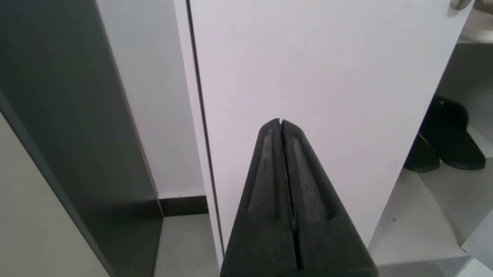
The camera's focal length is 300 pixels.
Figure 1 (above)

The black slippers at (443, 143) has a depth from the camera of 478 mm.
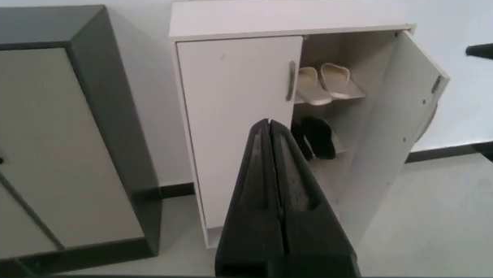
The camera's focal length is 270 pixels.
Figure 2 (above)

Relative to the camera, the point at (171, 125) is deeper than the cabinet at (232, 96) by 350 mm.
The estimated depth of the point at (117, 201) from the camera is 694 mm.
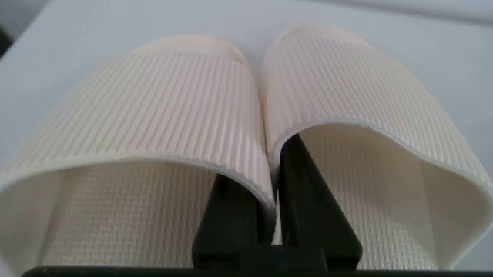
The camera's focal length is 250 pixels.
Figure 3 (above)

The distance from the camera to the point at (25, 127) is 208 mm.
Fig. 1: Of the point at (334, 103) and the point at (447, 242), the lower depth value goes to the point at (334, 103).
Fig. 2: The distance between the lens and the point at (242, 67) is 513 mm.
